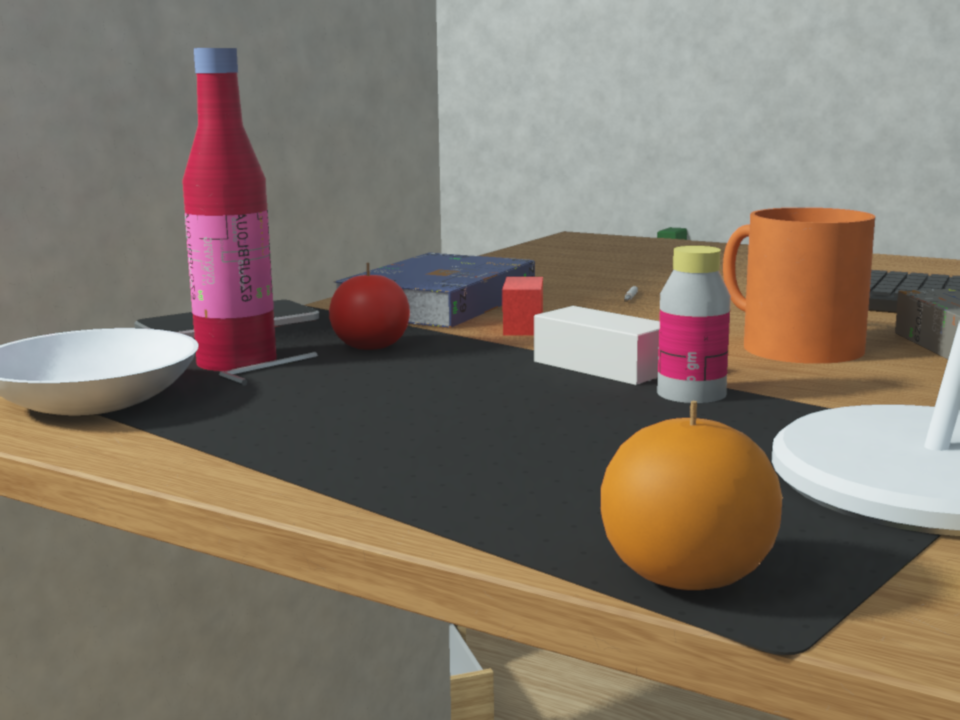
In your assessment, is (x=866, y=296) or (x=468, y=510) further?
(x=866, y=296)

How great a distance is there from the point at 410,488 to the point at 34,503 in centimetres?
23.2

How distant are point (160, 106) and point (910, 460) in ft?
2.802

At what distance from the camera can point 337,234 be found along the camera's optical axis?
143.0cm

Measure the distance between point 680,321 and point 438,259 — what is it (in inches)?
16.75

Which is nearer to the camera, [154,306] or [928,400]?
[928,400]

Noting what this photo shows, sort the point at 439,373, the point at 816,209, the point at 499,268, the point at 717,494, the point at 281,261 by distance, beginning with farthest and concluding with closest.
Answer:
the point at 281,261, the point at 499,268, the point at 816,209, the point at 439,373, the point at 717,494

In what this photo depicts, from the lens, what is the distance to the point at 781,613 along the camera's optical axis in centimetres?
46.0

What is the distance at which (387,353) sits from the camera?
2.893 feet

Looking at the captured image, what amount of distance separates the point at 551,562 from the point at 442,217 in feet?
9.639

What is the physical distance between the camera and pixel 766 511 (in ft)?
1.495

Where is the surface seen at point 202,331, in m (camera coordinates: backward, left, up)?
(-0.836, 0.206, 0.021)

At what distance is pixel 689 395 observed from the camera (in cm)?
74.4

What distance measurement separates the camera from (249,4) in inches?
49.11

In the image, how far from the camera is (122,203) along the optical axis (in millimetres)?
1129

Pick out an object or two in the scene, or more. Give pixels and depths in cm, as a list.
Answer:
- hex key [263, 366]: 83.7 cm
- box [598, 344]: 80.3 cm

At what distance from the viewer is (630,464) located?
465 mm

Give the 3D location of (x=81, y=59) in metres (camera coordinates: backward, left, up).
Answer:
(-1.066, 0.377, 0.284)
